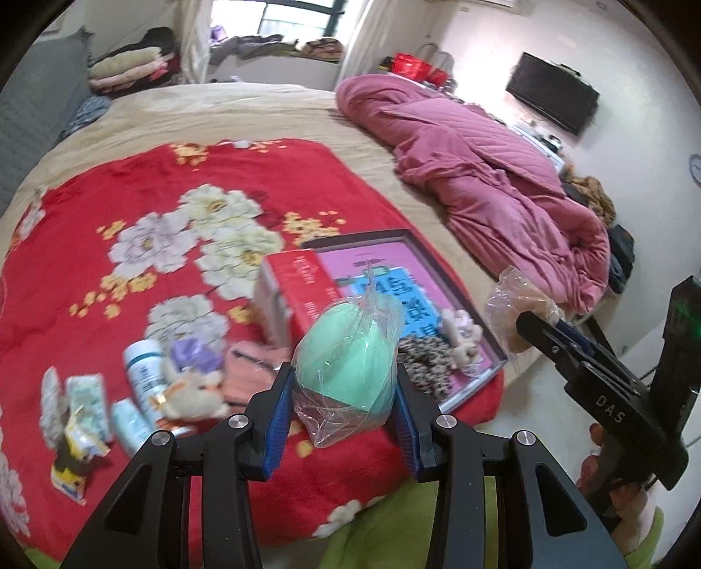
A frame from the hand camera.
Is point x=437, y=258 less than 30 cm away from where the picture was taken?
no
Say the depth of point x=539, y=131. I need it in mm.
Point x=539, y=131 sits about 1490 mm away.
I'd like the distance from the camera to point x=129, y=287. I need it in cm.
Looks like 29.0 cm.
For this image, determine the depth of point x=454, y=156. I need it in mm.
629 mm.
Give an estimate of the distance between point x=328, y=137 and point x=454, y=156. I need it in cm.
Around 42.9 cm, point to point.
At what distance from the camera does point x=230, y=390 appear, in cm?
About 24.8 cm from the camera.
